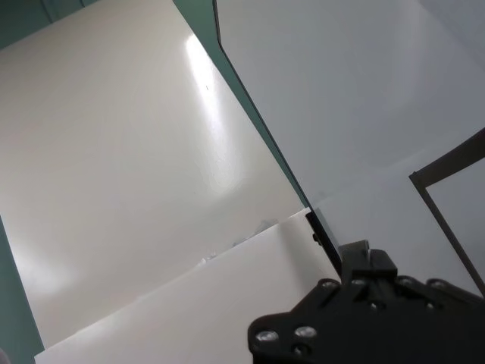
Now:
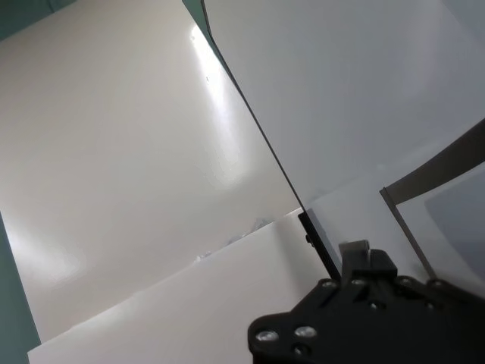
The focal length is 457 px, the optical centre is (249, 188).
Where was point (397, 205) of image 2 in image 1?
[427, 188]
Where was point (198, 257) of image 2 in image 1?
[203, 259]
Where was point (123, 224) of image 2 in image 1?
[125, 229]
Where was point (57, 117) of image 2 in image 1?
[56, 125]
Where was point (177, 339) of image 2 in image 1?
[185, 340]
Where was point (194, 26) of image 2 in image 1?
[192, 37]
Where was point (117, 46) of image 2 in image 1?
[116, 56]
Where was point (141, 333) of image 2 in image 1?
[148, 335]
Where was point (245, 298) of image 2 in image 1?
[251, 298]
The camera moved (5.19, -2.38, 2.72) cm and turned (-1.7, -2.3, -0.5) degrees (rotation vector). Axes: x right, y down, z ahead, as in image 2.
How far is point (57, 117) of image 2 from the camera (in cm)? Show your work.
Same point in image 1: (56, 125)
Lens distortion: small
Corrected for the turn = (56, 125) rotated by (1.7, 2.3, 0.5) degrees = (77, 111)
Parallax in x = 77 - 57 = 20 px
Pixels from centre = 77 - 249 = -172 px
Depth = (focal length * move right - pixels from centre * move ahead) / parallax = (457 * 5.19 - (-172) * 2.72) / 20 = (2371.83 - (-467.84)) / 20 = 2839.67 / 20 = 142.0 cm
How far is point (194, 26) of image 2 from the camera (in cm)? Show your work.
Same point in image 1: (192, 37)
Lens distortion: small
Corrected for the turn = (192, 37) rotated by (1.7, 2.3, 0.5) degrees = (211, 22)
Parallax in x = 211 - 194 = 17 px
Pixels from centre = 211 - 249 = -38 px
Depth = (focal length * move right - pixels from centre * move ahead) / parallax = (457 * 5.19 - (-38) * 2.72) / 17 = (2371.83 - (-103.36)) / 17 = 2475.19 / 17 = 145.6 cm
